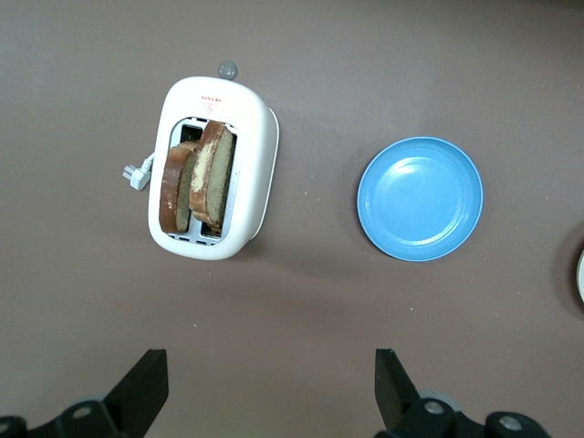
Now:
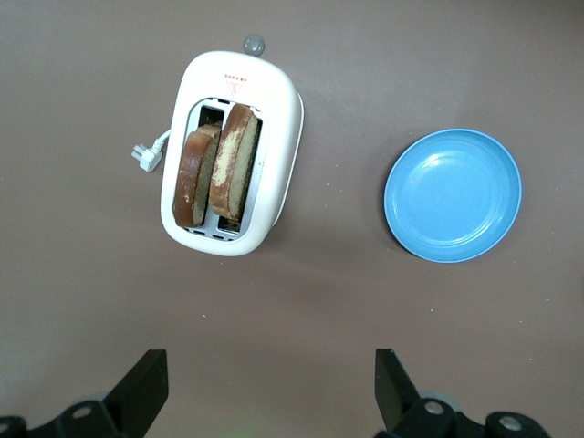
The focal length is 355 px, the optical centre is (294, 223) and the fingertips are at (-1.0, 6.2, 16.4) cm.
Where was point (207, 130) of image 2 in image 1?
[187, 145]
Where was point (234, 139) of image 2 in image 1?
[208, 150]
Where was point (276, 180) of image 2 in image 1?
[253, 188]
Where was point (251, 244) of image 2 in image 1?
[232, 246]
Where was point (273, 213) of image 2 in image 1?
[251, 219]
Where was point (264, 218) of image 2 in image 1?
[243, 223]
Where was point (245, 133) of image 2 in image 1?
[219, 145]
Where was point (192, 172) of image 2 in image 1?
[173, 182]
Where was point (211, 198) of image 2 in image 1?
[191, 203]
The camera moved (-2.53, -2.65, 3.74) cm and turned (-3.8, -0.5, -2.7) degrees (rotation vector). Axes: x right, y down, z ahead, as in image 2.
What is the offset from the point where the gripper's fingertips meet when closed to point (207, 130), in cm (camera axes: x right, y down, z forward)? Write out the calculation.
Match in image 1: (187, 145)
Lens distortion: small
Corrected for the turn = (187, 145) rotated by (3.8, 0.5, 2.7) degrees = (193, 115)
Parallax in y = 115 - 130 = -15 px
Pixels from centre = 115 - 223 = -108 px
Depth = (focal length · move down - pixels from centre · move ahead) / parallax = (355 · (-2.65) - (-108) · 3.74) / (-15) = (-940.75 - (-403.92)) / (-15) = -536.83 / (-15) = 35.8 cm
Right of the camera = (x - centre x) · depth / focal length = (207 - 294) · 35.8 / 355 = -8.8 cm
Down from the camera = (y - centre y) · depth / focal length = (130 - 223) · 35.8 / 355 = -9.4 cm
From the fingertips = (right, down, depth) - fingertips = (-8.8, -9.4, 35.8) - (-1.0, 6.2, 16.4) = (-7.8, -15.6, 19.4) cm
Is that point where the fingertips would close? no
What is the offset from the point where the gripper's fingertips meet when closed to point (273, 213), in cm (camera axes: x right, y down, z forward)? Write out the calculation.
Match in image 1: (251, 219)
Lens distortion: small
Corrected for the turn = (251, 219) rotated by (3.8, 0.5, 2.7) degrees = (255, 193)
Parallax in y = 193 - 213 = -20 px
Pixels from centre = 193 - 223 = -30 px
Depth = (focal length · move down - pixels from centre · move ahead) / parallax = (355 · (-2.65) - (-30) · 3.74) / (-20) = (-940.75 - (-112.2)) / (-20) = -828.55 / (-20) = 41.4 cm
Right of the camera = (x - centre x) · depth / focal length = (273 - 294) · 41.4 / 355 = -2.4 cm
Down from the camera = (y - centre y) · depth / focal length = (213 - 223) · 41.4 / 355 = -1.2 cm
From the fingertips = (right, down, depth) - fingertips = (-2.4, -1.2, 41.4) - (-1.0, 6.2, 16.4) = (-1.4, -7.4, 25.0) cm
Is that point where the fingertips would close? no
